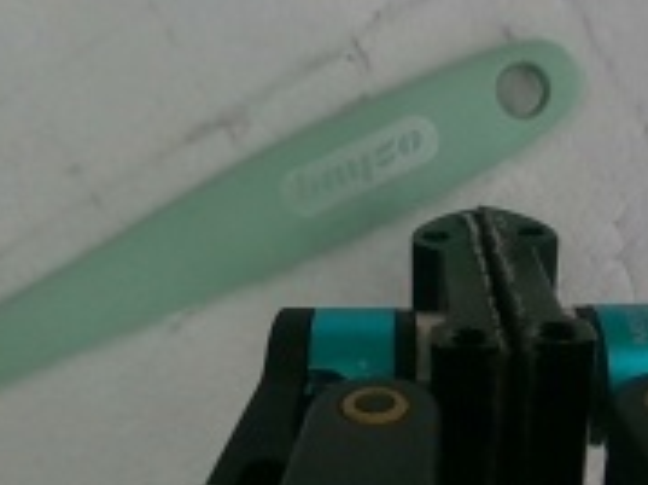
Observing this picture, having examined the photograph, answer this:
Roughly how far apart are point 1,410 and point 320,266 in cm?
5.8

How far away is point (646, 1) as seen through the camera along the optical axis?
11.6cm

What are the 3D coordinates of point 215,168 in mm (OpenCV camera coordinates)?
(-17, -12, 126)

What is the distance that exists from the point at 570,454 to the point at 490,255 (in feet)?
0.09

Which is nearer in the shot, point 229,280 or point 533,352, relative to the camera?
point 533,352

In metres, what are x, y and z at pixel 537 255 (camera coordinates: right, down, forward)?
(0.024, 0.001, 0.087)

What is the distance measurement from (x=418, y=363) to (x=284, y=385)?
13 millimetres

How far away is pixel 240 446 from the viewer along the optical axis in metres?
0.07

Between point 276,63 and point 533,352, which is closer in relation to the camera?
point 533,352

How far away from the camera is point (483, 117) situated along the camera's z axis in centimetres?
12.0

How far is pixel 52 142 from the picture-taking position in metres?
0.13

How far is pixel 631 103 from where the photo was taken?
11.7 cm

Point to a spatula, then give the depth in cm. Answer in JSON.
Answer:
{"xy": [226, 240], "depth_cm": 12.6}

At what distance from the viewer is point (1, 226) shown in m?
0.13

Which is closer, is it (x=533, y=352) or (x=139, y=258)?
(x=533, y=352)

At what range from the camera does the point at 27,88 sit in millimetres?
128

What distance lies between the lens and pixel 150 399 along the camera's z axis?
130mm

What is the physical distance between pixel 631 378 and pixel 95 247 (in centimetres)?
8.9
